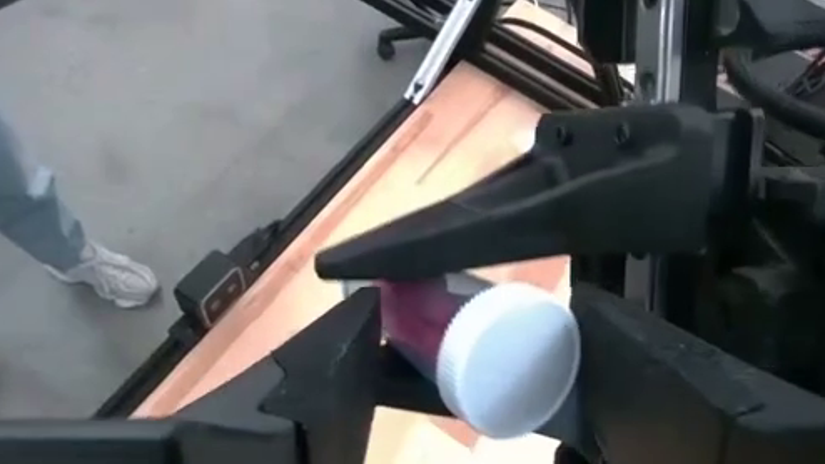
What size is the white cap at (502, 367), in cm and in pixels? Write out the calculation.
True size ≈ 2.6 cm
Edges: (466, 421), (552, 296)
Size in the image = √((552 − 466)² + (421 − 296)²) = 152 px
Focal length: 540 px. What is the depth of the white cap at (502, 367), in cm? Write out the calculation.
Distance = focal length × true size ÷ size in the image = 540 × 2.6 ÷ 152 = 9.2 cm
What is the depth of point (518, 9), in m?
0.743
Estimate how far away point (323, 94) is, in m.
1.702
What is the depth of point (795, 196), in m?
0.118
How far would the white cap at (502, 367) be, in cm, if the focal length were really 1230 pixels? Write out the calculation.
Distance = focal length × true size ÷ size in the image = 1230 × 2.6 ÷ 152 = 21.0 cm
